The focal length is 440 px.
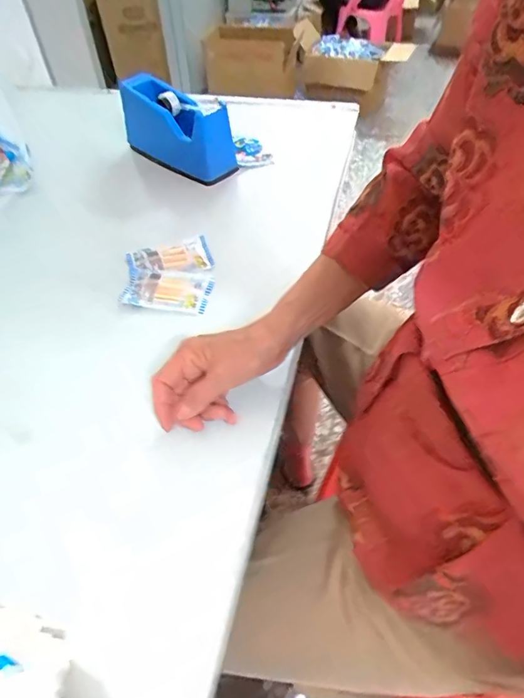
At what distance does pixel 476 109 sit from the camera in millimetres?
258

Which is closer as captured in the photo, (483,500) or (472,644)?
(483,500)

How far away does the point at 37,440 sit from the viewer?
61.5cm

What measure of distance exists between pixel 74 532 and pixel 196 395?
37.3 cm

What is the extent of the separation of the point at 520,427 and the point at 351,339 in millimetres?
405

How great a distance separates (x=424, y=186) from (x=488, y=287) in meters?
0.156

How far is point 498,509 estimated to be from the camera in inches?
11.81

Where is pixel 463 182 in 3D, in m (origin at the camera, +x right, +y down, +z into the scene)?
(0.126, -0.105, 0.279)

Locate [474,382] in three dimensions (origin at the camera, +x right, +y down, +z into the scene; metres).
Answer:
(0.118, 0.019, 0.246)

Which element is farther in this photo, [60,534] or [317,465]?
[317,465]

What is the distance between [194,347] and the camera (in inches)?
15.34

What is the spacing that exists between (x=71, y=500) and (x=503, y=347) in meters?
0.594

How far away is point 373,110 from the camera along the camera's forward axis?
90.94 inches

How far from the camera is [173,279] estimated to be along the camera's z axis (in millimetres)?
540

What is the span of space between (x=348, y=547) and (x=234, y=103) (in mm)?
825

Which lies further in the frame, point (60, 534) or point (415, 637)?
point (60, 534)

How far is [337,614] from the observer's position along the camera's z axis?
0.389 metres

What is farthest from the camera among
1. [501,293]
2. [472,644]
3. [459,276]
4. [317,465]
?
[317,465]

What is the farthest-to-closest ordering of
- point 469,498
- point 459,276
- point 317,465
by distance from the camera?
point 317,465 → point 469,498 → point 459,276

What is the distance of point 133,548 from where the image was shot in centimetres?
65.0

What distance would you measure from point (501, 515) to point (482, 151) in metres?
0.234

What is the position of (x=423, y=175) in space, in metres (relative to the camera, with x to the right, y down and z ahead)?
(0.136, -0.146, 0.376)

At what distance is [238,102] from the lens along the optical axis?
2.906 ft
